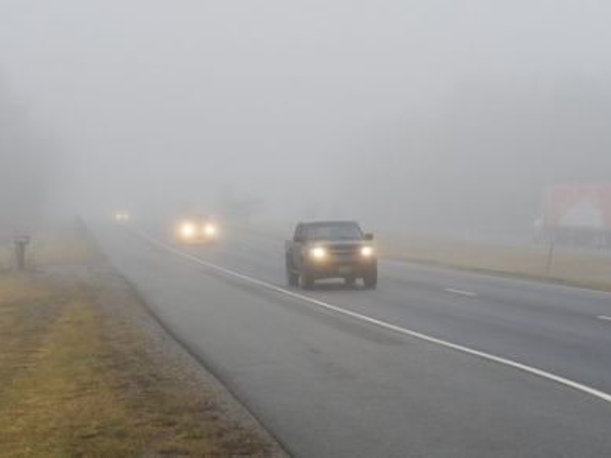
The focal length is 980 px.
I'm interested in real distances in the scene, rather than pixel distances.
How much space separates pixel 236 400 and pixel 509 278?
859 inches

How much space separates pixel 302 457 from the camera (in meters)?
7.41

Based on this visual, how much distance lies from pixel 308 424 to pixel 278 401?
1184mm

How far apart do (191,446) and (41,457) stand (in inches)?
44.6

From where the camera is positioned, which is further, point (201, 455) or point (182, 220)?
point (182, 220)

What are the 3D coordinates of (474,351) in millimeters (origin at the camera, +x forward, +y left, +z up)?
(13174, -2295, -1662)

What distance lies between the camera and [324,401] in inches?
380

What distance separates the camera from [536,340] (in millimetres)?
14347

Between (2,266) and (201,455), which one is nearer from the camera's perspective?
(201,455)

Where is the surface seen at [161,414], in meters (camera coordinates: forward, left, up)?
(9.07, 1.32, -1.71)

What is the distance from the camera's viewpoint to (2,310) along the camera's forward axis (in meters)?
20.5

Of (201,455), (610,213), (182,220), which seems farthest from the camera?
(182,220)

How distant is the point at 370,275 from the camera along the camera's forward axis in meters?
25.6

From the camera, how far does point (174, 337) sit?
15.6m

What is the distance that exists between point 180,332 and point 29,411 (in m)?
7.00

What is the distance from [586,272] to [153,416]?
28320mm

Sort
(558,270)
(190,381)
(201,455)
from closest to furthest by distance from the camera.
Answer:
(201,455) → (190,381) → (558,270)

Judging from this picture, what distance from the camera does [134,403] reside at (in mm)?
9663

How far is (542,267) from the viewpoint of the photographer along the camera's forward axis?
124ft

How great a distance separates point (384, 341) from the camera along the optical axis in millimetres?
14339

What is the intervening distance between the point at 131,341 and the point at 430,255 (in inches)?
1453

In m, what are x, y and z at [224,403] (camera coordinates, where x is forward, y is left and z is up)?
(9.58, 0.79, -1.71)

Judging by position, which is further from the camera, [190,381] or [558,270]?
[558,270]
